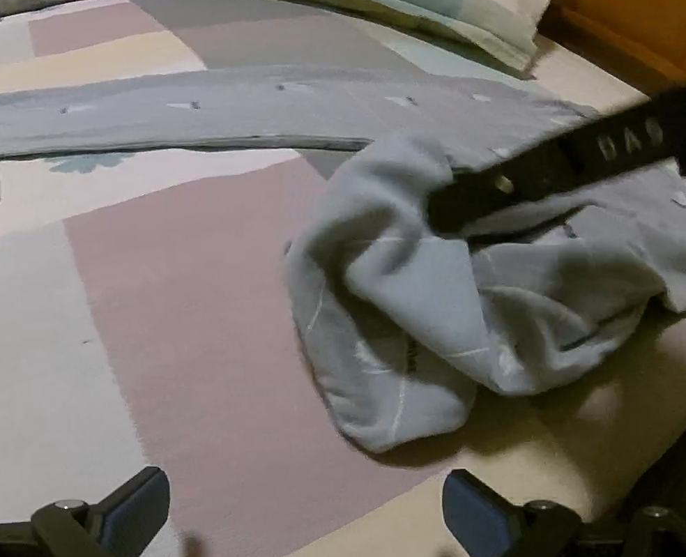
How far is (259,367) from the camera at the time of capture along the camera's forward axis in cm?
22.2

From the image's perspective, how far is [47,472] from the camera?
0.544 ft

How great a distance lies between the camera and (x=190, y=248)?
0.902 feet

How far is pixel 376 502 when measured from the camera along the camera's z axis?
184 millimetres

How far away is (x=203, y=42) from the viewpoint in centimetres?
53.7

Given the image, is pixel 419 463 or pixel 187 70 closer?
pixel 419 463

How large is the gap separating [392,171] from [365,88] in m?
0.307

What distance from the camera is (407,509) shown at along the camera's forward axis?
18.4cm

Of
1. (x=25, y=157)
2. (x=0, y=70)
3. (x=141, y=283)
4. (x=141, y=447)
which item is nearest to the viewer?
(x=141, y=447)

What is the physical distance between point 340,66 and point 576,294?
37.2 centimetres

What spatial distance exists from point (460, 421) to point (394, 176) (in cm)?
10.2

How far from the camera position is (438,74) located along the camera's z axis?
0.558 metres

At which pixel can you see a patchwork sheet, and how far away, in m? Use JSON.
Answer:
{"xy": [102, 273], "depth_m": 0.250}

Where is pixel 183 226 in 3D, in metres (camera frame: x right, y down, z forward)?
(-0.091, -0.031, 0.288)

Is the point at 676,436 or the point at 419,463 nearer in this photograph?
the point at 419,463

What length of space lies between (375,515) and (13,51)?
2.143ft

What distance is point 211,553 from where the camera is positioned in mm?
158

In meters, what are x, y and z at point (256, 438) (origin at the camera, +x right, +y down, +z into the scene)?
(-0.034, 0.063, 0.196)
